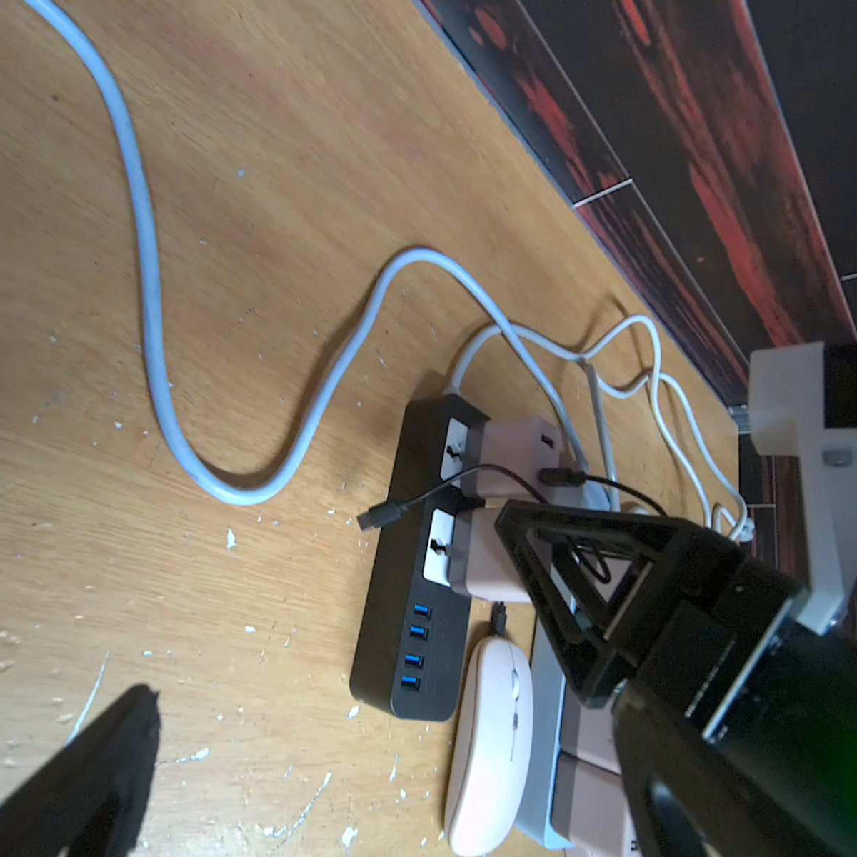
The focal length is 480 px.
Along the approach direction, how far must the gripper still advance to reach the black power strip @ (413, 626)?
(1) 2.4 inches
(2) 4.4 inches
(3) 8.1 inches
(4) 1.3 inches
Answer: 2
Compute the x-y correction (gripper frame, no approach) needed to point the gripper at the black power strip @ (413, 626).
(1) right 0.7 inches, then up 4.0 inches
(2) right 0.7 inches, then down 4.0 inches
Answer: 2
